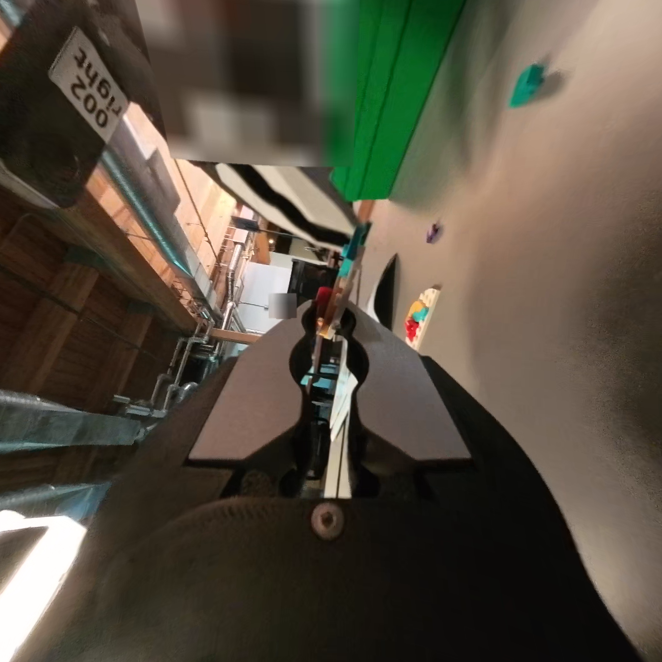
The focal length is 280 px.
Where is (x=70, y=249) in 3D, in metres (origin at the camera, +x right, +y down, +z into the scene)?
(-2.779, -0.869, 2.959)

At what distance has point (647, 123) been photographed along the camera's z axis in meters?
0.084

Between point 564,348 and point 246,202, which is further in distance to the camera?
point 246,202

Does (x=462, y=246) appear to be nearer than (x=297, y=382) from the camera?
No

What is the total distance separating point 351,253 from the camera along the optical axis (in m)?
0.110

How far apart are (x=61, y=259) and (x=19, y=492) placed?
2181 millimetres

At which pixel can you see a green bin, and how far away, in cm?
(387, 89), 31.2 cm

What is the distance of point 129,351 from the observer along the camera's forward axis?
3899 mm

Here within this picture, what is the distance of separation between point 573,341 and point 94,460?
4.999 m

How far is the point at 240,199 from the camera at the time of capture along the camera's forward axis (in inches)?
7.29

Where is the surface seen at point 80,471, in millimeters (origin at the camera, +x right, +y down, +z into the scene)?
(-3034, 1703, 3359)

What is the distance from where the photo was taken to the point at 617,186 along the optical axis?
3.54 inches

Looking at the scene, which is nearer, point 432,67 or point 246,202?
point 246,202

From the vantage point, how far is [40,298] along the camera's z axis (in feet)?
9.084

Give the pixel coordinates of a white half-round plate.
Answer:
(370,304)

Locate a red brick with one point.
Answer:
(324, 297)

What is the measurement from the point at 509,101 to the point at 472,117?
0.050 metres

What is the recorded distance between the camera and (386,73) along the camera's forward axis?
0.298 m

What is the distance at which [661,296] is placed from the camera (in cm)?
7.4

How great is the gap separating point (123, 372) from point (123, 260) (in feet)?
5.277
